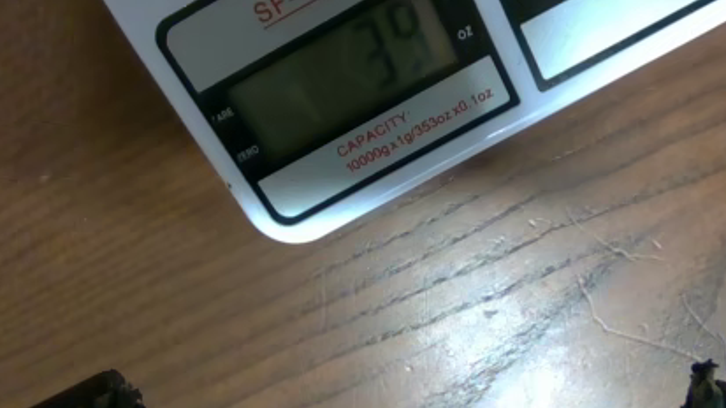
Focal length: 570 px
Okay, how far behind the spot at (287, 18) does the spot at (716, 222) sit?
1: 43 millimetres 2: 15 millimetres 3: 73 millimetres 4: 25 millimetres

4

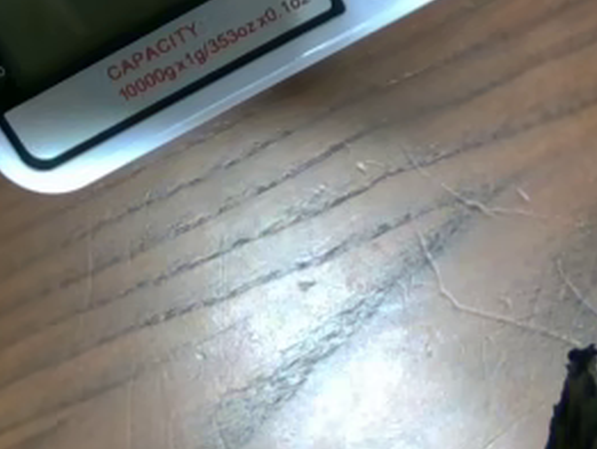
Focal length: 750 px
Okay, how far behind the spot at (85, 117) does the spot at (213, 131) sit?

22 millimetres.

